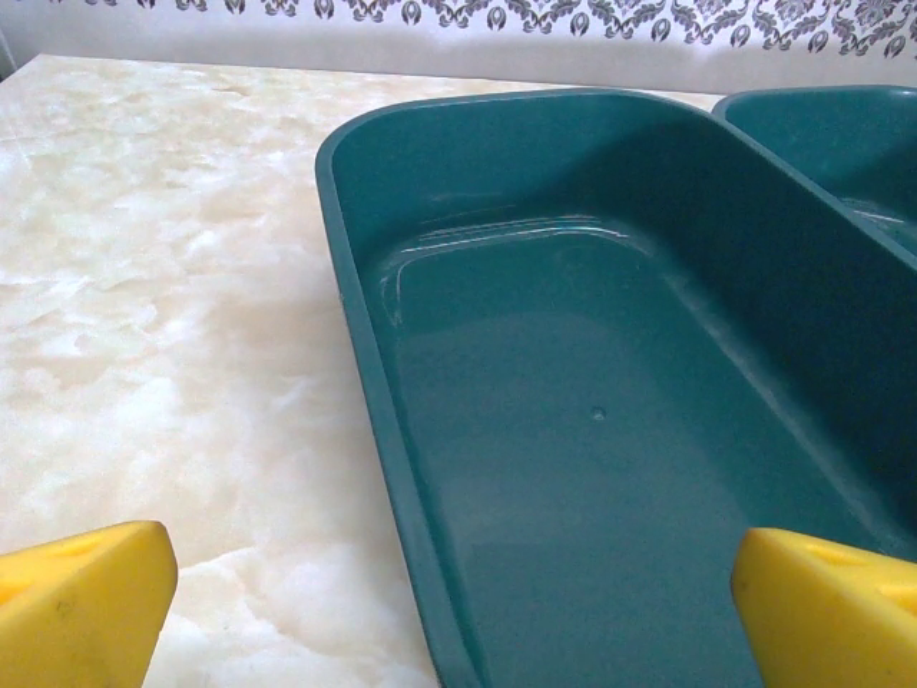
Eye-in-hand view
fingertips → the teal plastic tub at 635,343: 15.4 cm
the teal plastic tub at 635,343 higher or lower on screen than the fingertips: higher
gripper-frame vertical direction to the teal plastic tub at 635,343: down
